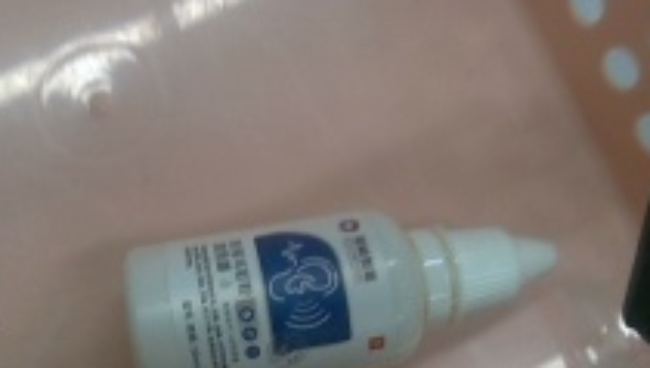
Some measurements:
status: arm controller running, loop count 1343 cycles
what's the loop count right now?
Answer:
the loop count is 1343 cycles.
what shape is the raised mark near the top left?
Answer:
round, like a ring
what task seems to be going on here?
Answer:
it's hard to tell from this one photo, but the camera may be moving in to pick something up.
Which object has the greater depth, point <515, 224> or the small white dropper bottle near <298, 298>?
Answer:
Point <515, 224>
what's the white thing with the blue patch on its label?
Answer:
it's a small plastic bottle with a pointed cap.
